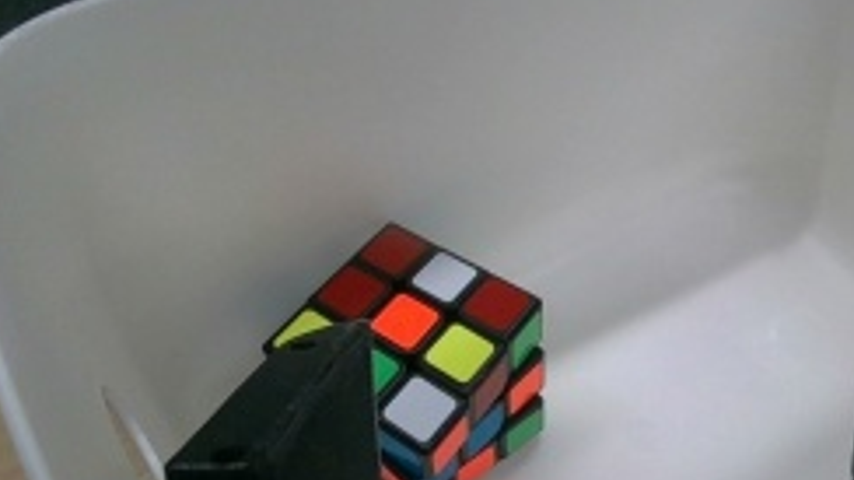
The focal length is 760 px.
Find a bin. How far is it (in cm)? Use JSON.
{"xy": [617, 92], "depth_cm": 25.5}
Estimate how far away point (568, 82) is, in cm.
23.8
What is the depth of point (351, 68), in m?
0.188
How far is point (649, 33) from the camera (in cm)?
24.4
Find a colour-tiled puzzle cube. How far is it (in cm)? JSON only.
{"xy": [456, 320], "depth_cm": 21.0}
